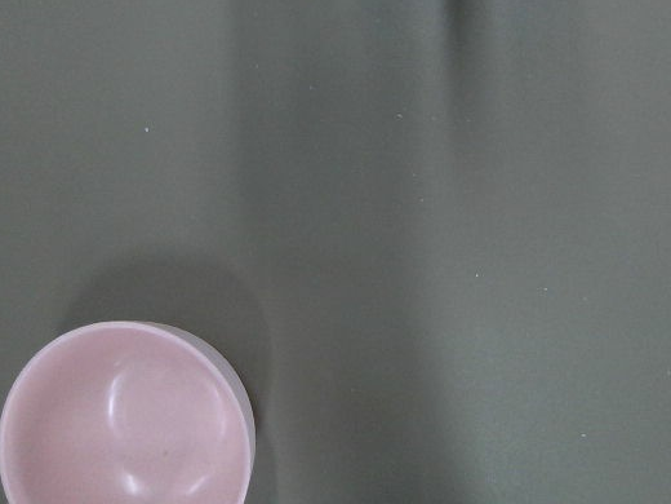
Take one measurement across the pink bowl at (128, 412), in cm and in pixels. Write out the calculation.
Actual size ≈ 12.6 cm
Edges: (3, 412), (252, 412)
Size in pixels = 252 - 3 = 249 px
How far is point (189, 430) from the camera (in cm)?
34.5
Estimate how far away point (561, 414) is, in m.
0.338
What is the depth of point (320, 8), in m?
0.347
